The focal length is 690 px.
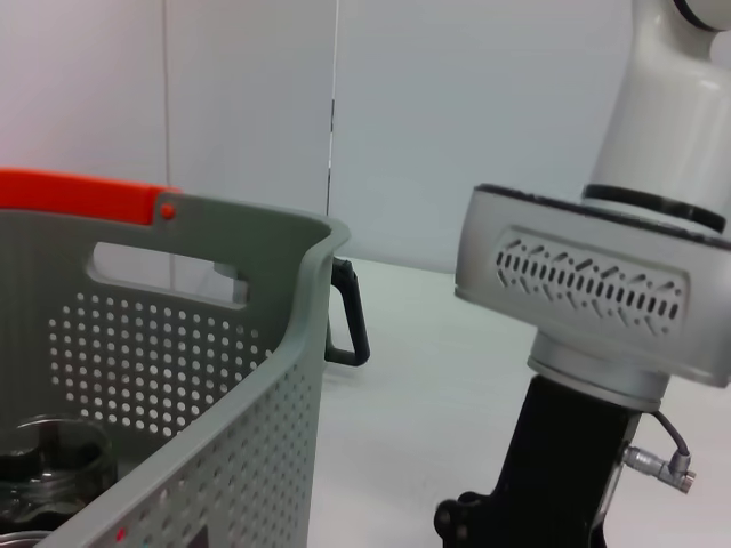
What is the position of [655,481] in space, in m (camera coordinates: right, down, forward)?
(0.212, 0.145, 0.502)

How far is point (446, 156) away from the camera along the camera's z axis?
88.6cm

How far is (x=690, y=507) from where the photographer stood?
0.477 meters

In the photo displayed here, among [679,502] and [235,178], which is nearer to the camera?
[679,502]

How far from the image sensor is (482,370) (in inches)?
25.59

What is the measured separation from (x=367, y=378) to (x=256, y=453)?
13.31 inches

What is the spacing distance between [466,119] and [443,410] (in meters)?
0.429

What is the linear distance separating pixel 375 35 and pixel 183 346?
0.571 meters

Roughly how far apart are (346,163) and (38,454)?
59.1 centimetres

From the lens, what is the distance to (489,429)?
0.549m

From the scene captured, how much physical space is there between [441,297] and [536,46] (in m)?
0.314

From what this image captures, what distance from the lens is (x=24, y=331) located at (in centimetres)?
43.9

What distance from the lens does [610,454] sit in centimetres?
29.5

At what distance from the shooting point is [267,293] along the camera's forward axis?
1.285 feet

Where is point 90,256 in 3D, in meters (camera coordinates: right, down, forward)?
(-0.164, -0.013, 0.429)

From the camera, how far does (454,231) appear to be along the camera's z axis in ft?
2.994

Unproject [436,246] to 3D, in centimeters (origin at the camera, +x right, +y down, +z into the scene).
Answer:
(10.4, -4.3, 92.4)

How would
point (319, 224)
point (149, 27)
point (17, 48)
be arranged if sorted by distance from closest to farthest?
point (319, 224) < point (17, 48) < point (149, 27)

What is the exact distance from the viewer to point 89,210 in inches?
16.44

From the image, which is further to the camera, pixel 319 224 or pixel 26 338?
pixel 26 338

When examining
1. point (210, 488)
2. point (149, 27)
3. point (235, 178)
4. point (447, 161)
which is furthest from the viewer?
point (447, 161)

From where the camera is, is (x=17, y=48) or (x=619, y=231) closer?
(x=619, y=231)

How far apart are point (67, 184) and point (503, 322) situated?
0.497 meters
